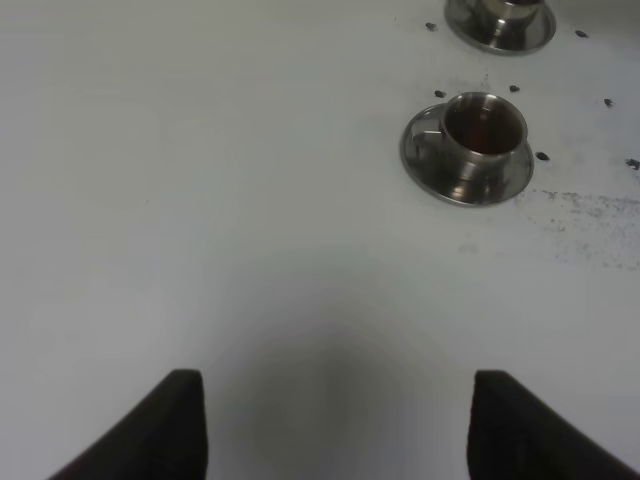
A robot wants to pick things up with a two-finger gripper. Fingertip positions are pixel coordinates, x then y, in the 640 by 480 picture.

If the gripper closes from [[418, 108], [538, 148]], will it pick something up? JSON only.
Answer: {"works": true}

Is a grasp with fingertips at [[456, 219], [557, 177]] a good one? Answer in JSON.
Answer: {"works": false, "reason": "slips"}

